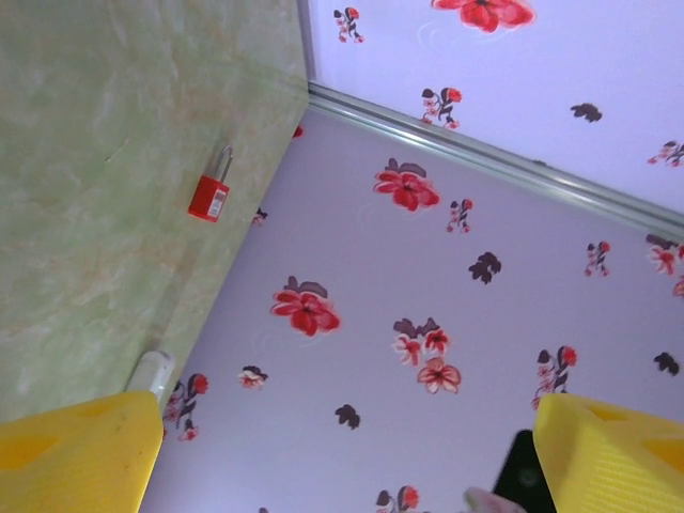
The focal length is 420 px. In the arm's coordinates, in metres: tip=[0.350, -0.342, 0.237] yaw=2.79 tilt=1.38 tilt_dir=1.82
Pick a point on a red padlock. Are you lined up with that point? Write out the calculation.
Red padlock: at (210, 197)
Spot straight below the gripper: left of the image
Offset right in the image: about 0.077 m
Offset up in the image: about -0.350 m
Image right, in the arm's axes = (cos(yaw), sin(yaw)) = (cos(2.79), sin(2.79)) = (-0.939, 0.344)
Image up, in the arm's axes = (-sin(yaw), cos(yaw)) = (-0.344, -0.939)
Move = offset right * image right + offset up * image up = 0.077 * (-0.939, 0.344) + (-0.350) * (-0.344, -0.939) = (0.048, 0.355) m
Goal = tip + move = (0.350, -0.342) + (0.048, 0.355) = (0.398, 0.013) m
Length of the move = sqrt(0.048^2 + 0.355^2) = 0.358 m
Lined up (within 0.02 m)? 0.358 >= 0.02, so no
